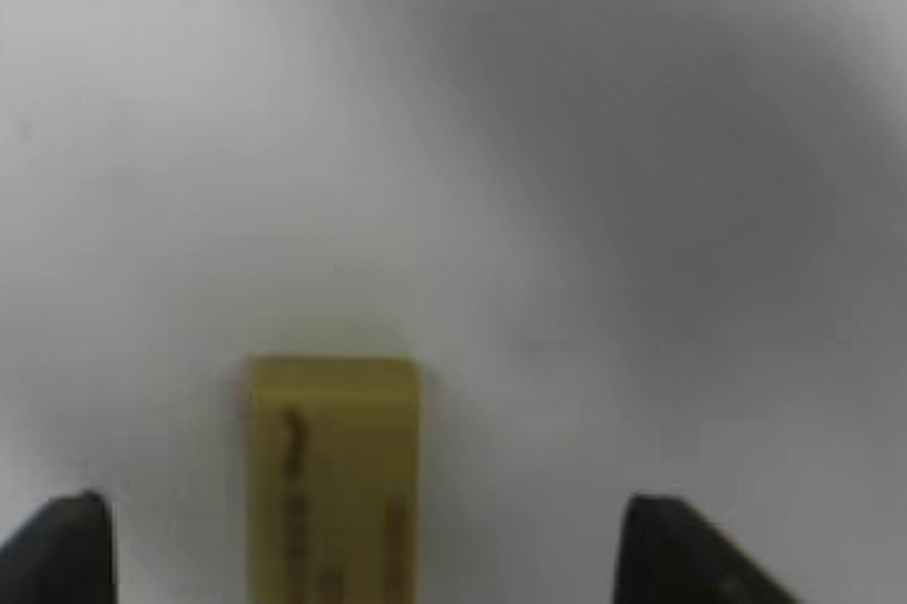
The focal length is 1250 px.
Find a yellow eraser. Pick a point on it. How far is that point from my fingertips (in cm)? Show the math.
Where the fingertips would meet: pixel (357, 581), depth ~ 12.0 cm
Yellow eraser: pixel (337, 493), depth ~ 15.0 cm
Forward = object depth - fingertip depth = 15.0 - 12.0 = 3.0 cm
Right of the fingertips ~ -0.2 cm
Down from the fingertips ~ -0.3 cm
Straight-line distance = sqrt(forward**2 + right**2 + down**2) = sqrt(3.0**2 + (-0.2)**2 + (-0.3)**2) = 3.0 cm
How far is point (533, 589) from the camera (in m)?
0.167
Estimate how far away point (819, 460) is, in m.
0.162
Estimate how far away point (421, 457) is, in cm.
16.1
